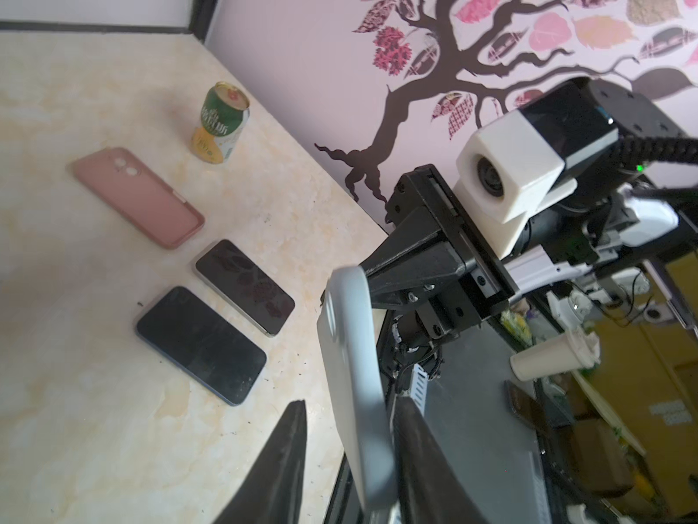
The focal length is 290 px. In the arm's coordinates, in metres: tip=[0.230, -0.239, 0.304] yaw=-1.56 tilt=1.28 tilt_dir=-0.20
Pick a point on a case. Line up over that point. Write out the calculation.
Case: at (351, 362)
Where the gripper would land: (347, 416)
Offset right in the picture ≈ -0.005 m
Offset up in the picture ≈ 0.012 m
Picture right, in the arm's axes = (cos(yaw), sin(yaw)) = (cos(-1.56), sin(-1.56)) = (0.011, -1.000)
Picture up, in the arm's axes = (-sin(yaw), cos(yaw)) = (1.000, 0.011)
Move = offset right × picture right + offset up × picture up = -0.005 × (0.011, -1.000) + 0.012 × (1.000, 0.011) = (0.012, 0.005) m
New position = tip + move = (0.230, -0.239) + (0.012, 0.005) = (0.242, -0.234) m
Distance to move = √(0.012² + 0.005²) = 0.013 m
Already lined up (within 0.02 m)? 0.013 < 0.02, so yes
